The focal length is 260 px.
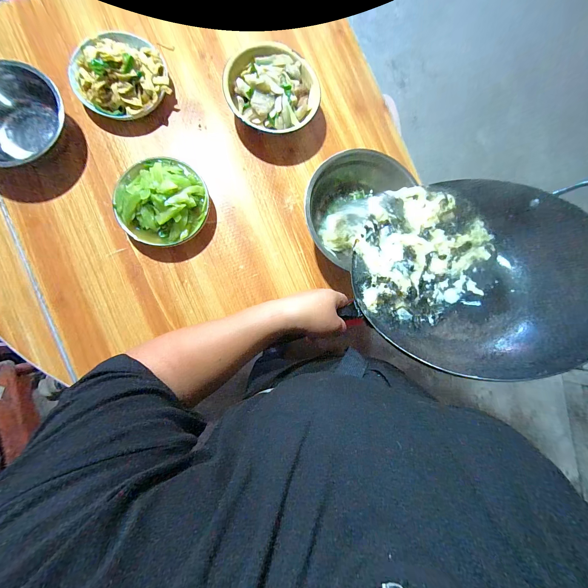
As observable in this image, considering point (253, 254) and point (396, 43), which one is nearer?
point (253, 254)

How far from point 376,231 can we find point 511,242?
0.772ft

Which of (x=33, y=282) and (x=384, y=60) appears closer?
(x=33, y=282)

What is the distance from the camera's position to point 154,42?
0.586 m

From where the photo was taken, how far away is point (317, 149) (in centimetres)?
60.3

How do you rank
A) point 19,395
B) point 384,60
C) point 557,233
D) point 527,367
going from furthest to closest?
1. point 384,60
2. point 19,395
3. point 557,233
4. point 527,367

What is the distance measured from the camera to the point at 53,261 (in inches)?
20.28

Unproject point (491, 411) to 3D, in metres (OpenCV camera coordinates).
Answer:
(1.003, 0.597, 1.339)

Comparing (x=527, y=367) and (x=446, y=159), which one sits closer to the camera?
(x=527, y=367)

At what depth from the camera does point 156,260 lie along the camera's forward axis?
20.98 inches

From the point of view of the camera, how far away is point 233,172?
0.568 m

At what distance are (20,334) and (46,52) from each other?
0.587 meters

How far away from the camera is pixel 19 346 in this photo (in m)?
0.501

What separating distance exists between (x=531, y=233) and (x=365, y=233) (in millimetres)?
269

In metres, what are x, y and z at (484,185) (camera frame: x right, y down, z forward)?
(0.330, -0.187, 0.457)

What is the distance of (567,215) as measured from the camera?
39.3 cm

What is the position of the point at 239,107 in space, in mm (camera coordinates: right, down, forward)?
(-113, -390, 552)

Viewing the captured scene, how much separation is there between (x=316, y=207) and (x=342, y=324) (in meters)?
0.314

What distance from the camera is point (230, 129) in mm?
574

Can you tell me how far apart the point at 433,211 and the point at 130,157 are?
2.004ft

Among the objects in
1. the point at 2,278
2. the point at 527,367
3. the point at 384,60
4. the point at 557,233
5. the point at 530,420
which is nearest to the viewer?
the point at 527,367

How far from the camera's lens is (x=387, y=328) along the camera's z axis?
1.433ft

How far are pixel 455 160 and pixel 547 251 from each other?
1.375 metres
